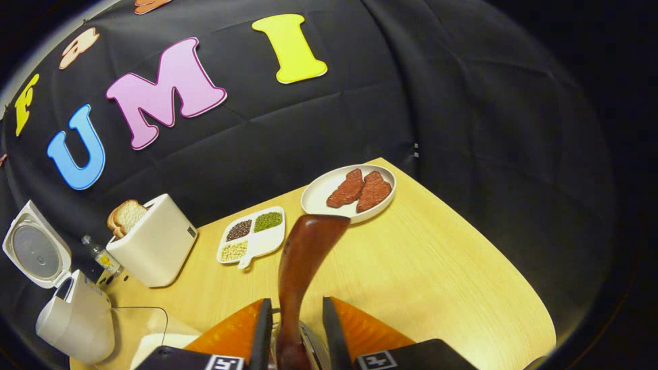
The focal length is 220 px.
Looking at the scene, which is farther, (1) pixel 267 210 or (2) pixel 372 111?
(2) pixel 372 111

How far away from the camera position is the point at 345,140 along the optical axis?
0.659m

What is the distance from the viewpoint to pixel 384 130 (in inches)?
26.79

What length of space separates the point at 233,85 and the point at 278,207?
40.3 cm

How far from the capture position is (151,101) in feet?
1.430

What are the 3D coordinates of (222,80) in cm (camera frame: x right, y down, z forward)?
(-27.4, -33.8, 48.6)

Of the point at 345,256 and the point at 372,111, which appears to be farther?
the point at 372,111

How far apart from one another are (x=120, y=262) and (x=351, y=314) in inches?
19.60

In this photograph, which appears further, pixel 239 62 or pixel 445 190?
pixel 445 190

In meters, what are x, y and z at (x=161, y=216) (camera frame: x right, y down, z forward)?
(-0.375, 0.074, 0.379)

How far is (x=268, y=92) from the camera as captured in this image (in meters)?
0.539

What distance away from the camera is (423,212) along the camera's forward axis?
331mm

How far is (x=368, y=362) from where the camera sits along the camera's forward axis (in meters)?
0.055

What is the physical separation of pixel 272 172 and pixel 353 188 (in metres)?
0.308

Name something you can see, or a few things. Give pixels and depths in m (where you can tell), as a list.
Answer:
- cooker (75,322)
- wooden table (433,274): 0.224 m
- chopstick holder (320,362)
- wooden spoon (302,262)
- toaster (153,241): 0.327 m

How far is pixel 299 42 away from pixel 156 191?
694 mm

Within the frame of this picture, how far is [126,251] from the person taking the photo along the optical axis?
0.268m

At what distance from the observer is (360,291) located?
237 mm
